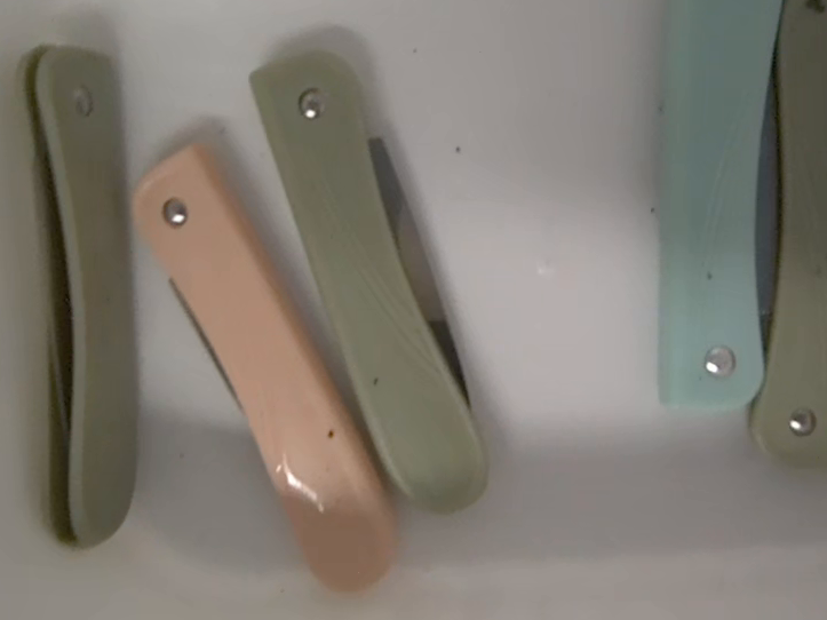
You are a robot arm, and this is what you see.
Actual length of the folded pastel-handled fruit knives at 262,360, please.
0.099 meters
Quick check: width of the folded pastel-handled fruit knives at 262,360?
0.021 meters
Tell me how far into the scene the folded pastel-handled fruit knives at 262,360 sits, measured from the camera.
0.170 meters
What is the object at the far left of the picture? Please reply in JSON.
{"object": "folding knife"}
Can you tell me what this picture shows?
Five folding knives with green, pink and turquoise plastic handles are lying closed on a smooth white surface.
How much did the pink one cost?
The photo doesn't show its price, so I can't tell.
